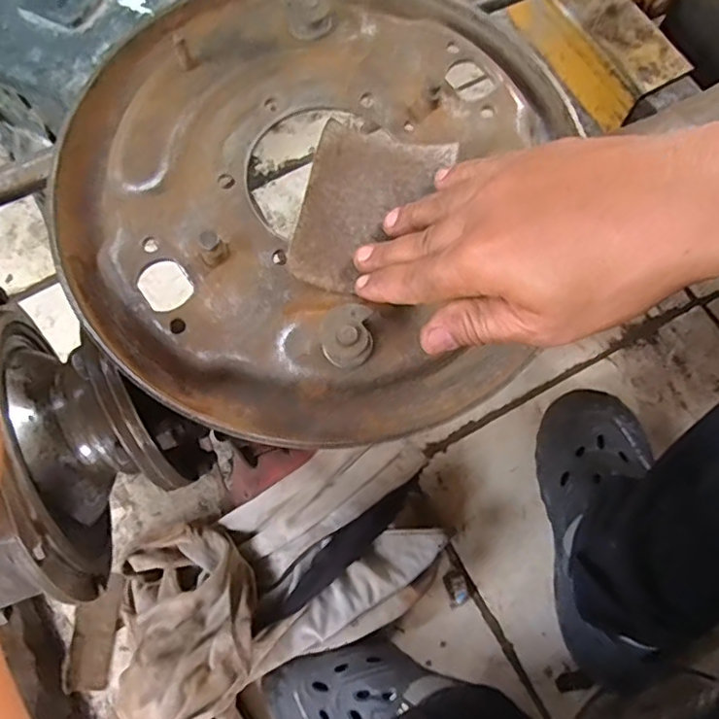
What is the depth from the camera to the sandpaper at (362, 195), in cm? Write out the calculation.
Edges: (385, 133), (340, 294)
Physical span parallel to the image plane ≈ 9.2 cm
Span in the image = √((385 - 340)² + (294 - 133)²) = 167 px
Focal length ≈ 590 px
Depth = focal length × physical span / span in the image = 590 × 9.2 / 167 = 32.5 cm
